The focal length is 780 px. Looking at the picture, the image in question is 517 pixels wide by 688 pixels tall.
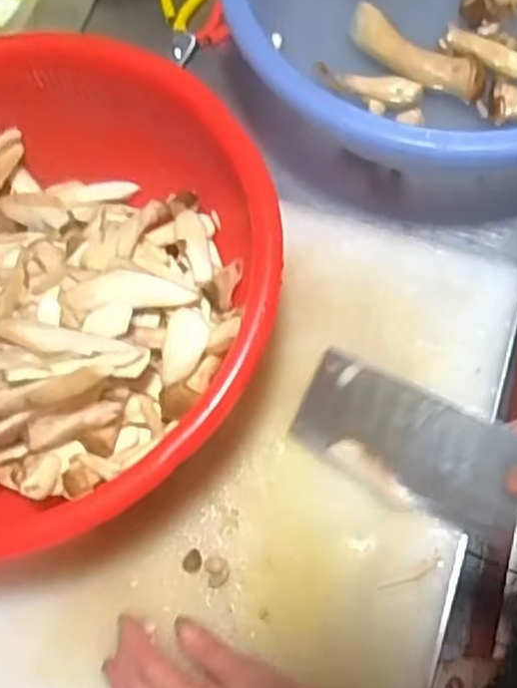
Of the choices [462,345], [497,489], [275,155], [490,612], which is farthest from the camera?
[490,612]

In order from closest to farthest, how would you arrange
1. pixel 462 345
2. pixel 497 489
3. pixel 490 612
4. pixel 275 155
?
pixel 497 489, pixel 462 345, pixel 275 155, pixel 490 612

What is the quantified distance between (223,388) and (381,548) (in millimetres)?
180

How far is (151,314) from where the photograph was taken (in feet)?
1.833

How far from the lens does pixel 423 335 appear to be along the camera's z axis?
60.3cm

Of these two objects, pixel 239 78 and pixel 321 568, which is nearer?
pixel 321 568

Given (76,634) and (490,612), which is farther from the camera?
(490,612)

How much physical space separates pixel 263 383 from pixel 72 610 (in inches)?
8.20

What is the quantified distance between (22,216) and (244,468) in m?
0.253

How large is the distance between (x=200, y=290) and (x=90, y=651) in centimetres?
26.0

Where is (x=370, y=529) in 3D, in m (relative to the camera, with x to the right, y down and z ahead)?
(0.082, 0.135, 0.562)

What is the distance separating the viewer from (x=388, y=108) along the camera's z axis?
25.03 inches

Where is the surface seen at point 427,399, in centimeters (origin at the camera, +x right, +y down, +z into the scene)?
(12.2, 4.0, 55.0)

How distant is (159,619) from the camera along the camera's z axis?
559 millimetres

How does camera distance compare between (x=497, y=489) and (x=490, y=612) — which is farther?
(x=490, y=612)

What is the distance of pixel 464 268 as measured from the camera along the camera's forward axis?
60.5 centimetres

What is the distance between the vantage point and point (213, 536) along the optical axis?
1.883 feet

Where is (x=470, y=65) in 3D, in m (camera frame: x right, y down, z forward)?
(0.178, -0.233, 0.629)

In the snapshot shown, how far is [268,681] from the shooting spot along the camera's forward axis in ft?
1.633

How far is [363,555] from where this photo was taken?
0.558 m

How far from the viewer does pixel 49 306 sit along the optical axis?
1.728 feet

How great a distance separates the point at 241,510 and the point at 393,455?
118 millimetres

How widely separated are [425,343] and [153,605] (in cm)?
27.6
